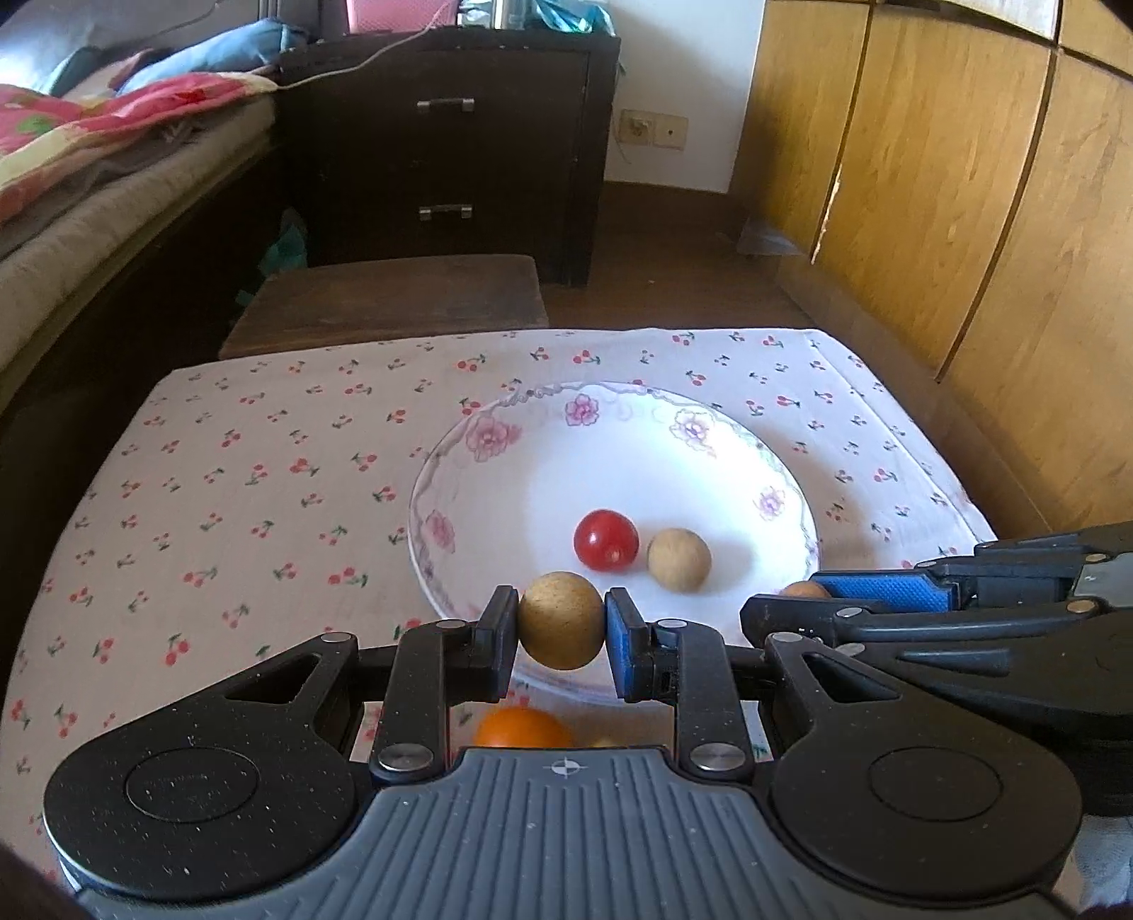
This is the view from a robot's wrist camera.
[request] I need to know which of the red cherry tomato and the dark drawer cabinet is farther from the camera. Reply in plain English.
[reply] The farther one is the dark drawer cabinet.
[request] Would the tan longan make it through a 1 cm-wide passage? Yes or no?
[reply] no
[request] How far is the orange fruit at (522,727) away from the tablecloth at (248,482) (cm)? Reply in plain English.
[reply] About 20.8 cm apart.
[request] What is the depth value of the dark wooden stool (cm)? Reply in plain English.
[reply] 41.2 cm, roughly.
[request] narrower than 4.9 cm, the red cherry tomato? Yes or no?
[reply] yes
